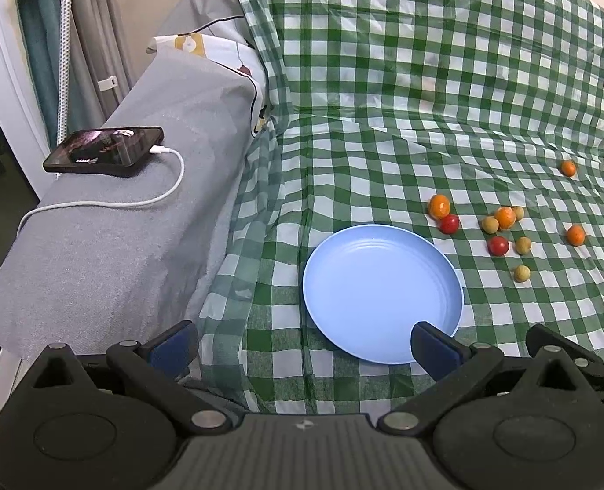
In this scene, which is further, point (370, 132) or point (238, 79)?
point (370, 132)

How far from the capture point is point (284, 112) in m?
0.623

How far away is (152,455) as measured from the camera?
4.5 centimetres

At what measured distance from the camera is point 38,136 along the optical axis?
67.5 cm

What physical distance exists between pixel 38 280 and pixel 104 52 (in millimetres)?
752

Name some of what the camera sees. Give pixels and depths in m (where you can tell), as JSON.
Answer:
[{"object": "grey-covered ledge", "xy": [109, 233], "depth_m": 0.260}, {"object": "white cable", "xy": [99, 204]}, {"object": "black smartphone", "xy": [104, 156], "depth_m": 0.296}, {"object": "green-and-white checked plastic cloth", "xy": [404, 128], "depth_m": 0.636}]

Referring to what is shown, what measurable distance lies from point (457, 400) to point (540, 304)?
43.3cm

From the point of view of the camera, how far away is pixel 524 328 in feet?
1.141

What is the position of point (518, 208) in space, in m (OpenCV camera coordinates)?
(0.366, -0.061, 0.465)

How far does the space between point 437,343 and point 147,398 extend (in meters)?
0.098

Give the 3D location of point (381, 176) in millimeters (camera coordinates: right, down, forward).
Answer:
(134, -116, 535)

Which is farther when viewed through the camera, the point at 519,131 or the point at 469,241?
the point at 519,131

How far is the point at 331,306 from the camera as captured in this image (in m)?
0.374

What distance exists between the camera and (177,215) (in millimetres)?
321

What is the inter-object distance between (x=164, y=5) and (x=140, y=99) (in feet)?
1.939

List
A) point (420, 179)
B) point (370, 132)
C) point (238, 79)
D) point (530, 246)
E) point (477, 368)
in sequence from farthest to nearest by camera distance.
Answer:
point (370, 132)
point (420, 179)
point (238, 79)
point (530, 246)
point (477, 368)

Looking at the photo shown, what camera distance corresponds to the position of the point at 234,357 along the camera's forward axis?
0.287 meters

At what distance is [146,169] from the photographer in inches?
12.13
